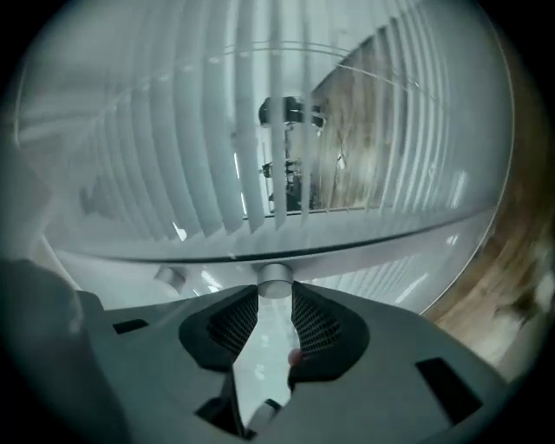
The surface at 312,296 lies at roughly 0.079 meters from the camera.
